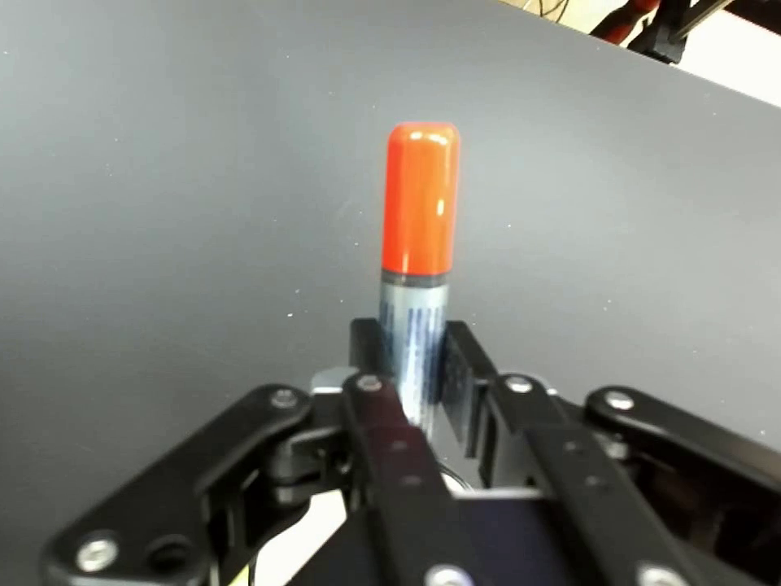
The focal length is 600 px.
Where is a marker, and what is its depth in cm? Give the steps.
Location: (423, 141)
Opposite edges: (382, 276), (446, 280)
Span in pixels = √((446 - 382)² + (280 - 276)²) = 64 px
Actual span ≈ 1.7 cm
Distance from the camera = focal length × actual span / span in pixels = 600 × 1.7 / 64 = 15.9 cm
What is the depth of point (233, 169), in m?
0.32
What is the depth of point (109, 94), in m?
0.32
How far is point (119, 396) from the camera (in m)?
0.30
